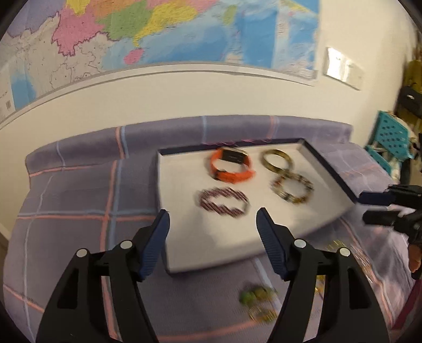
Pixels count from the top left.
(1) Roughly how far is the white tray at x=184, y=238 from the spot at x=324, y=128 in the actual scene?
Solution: Roughly 493 mm.
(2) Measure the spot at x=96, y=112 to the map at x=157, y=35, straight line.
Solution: Roughly 189 mm.
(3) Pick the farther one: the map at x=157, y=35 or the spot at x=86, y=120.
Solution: The spot at x=86, y=120.
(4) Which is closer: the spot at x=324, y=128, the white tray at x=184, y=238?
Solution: The white tray at x=184, y=238.
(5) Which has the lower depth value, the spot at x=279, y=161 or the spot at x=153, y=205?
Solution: The spot at x=153, y=205.
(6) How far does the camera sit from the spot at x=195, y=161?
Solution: Roughly 273 mm.
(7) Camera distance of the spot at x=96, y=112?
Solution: Roughly 258 mm.
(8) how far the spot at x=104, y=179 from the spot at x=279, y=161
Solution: Roughly 312 mm.
